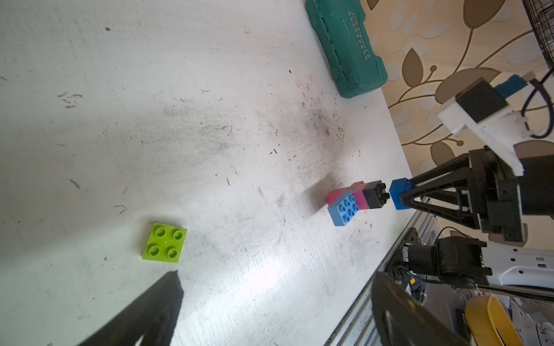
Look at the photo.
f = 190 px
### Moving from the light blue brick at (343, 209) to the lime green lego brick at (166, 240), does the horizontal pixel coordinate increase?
No.

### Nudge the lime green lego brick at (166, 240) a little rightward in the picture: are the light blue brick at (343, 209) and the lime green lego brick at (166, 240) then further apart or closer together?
Closer together.

